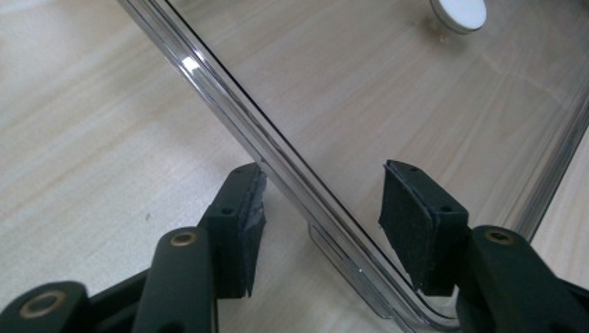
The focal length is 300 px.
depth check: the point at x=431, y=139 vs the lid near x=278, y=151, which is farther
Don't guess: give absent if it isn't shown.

The point at x=431, y=139.

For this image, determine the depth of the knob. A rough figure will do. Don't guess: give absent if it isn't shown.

~176 millimetres.

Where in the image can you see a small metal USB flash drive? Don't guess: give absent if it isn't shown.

absent

